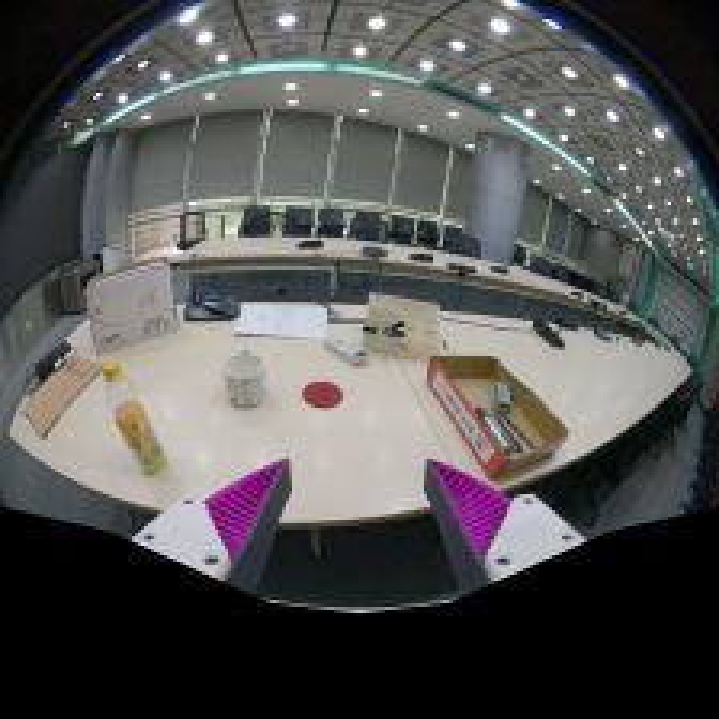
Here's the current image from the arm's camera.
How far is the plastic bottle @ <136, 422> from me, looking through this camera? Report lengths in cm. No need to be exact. 31 cm
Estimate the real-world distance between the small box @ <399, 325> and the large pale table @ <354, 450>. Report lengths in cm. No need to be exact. 38 cm
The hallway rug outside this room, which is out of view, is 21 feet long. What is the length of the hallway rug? The hallway rug is 21 feet long.
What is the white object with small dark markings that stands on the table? It is a white cup with a small dark pattern on it.
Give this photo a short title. Gripper at a conference room table
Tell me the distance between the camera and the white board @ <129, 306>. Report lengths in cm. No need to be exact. 61 cm
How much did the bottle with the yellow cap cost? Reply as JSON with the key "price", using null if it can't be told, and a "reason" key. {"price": null, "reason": "The photo doesn't show what the bottle cost."}
